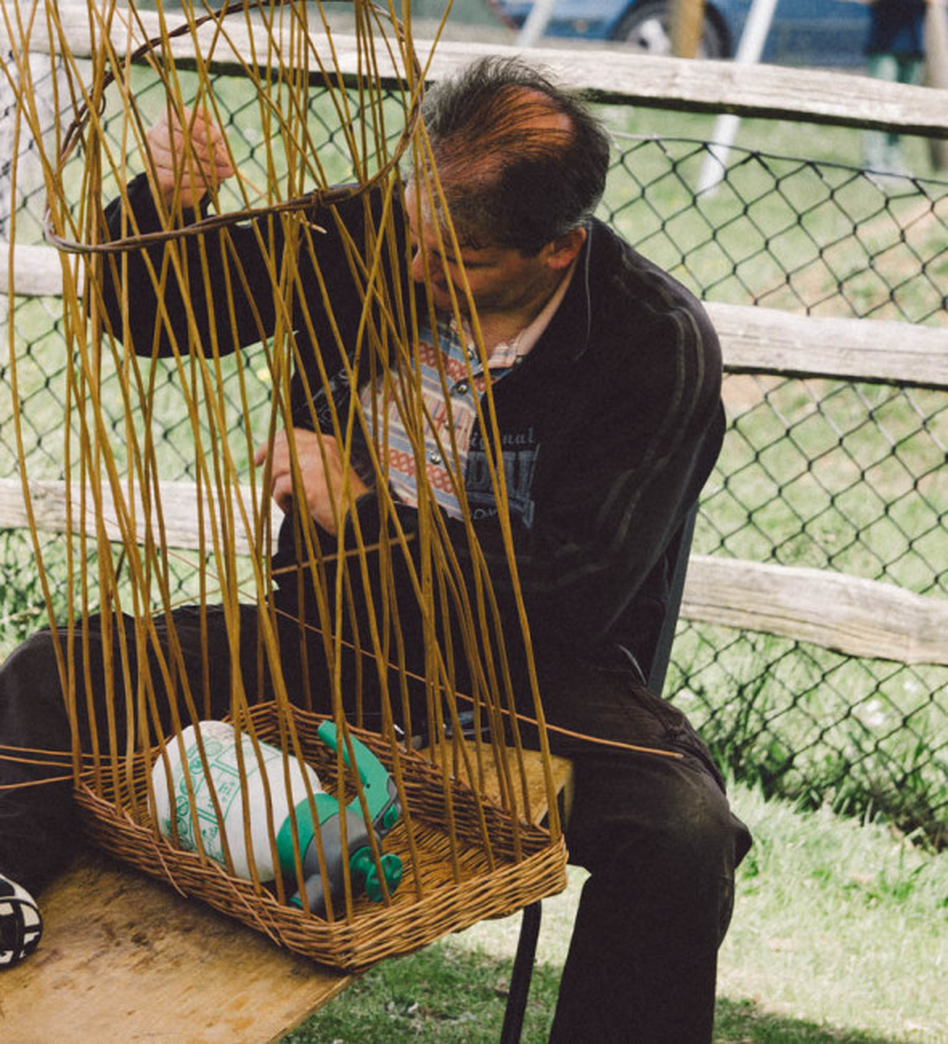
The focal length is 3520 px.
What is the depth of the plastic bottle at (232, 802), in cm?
343.8
